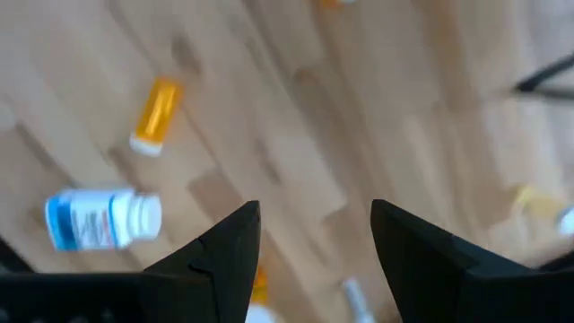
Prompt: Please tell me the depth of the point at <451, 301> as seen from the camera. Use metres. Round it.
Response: about 0.06m

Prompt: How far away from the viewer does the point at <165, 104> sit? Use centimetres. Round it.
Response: about 25cm

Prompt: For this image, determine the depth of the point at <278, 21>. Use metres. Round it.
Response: about 0.25m

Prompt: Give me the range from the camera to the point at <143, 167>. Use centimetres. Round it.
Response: about 27cm

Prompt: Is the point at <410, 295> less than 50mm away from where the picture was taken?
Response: no

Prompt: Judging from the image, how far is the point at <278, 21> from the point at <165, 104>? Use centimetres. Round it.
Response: about 12cm

